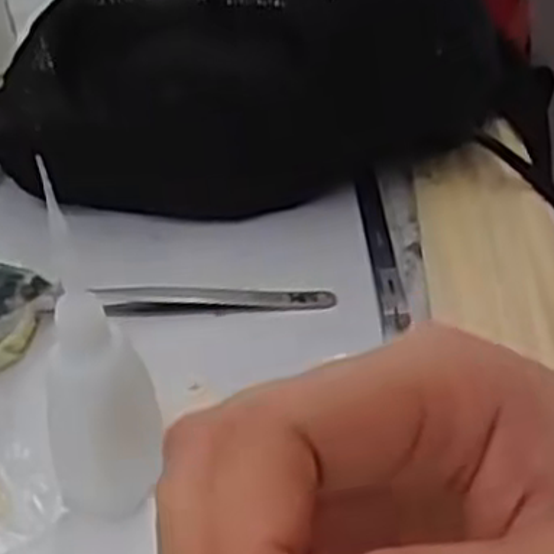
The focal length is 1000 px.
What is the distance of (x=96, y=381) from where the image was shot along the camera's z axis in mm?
313

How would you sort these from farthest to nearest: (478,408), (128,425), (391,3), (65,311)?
(391,3)
(65,311)
(128,425)
(478,408)

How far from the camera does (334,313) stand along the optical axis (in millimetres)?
430

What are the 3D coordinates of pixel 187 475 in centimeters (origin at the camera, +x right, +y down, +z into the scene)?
(-1.6, 3.5, 17.3)

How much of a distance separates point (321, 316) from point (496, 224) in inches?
3.78

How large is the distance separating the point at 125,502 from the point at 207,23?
234 mm

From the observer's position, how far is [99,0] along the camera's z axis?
1.633 ft

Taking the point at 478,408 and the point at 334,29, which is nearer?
the point at 478,408

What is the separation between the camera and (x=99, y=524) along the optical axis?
330mm

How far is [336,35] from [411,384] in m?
0.321

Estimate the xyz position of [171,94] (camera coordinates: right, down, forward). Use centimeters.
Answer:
(-4.8, -8.1, 45.4)

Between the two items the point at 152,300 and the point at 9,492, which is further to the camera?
the point at 152,300

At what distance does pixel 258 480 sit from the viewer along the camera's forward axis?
154mm

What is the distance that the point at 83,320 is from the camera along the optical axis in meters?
0.430

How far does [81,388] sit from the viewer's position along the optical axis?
311 mm

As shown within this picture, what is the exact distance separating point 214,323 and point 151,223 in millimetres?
89

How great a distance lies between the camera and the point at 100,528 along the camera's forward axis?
329 mm

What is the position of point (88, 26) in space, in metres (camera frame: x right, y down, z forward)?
(-0.089, -0.117, 0.477)

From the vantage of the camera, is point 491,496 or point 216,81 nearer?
point 491,496

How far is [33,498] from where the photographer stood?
0.337 meters

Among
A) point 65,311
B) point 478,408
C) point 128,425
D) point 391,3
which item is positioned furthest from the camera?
point 391,3

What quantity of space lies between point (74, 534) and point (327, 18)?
0.261 m

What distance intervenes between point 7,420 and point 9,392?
0.049ft
